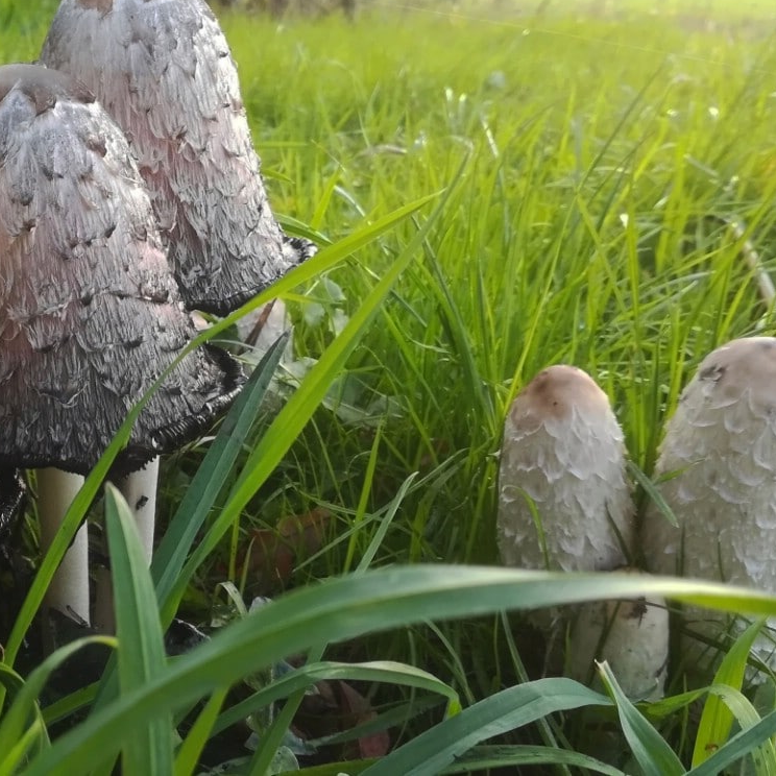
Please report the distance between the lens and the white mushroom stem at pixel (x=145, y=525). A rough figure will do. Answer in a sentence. Relative to the camera, the white mushroom stem at pixel (x=145, y=525) sits at a depth of 43 cm.
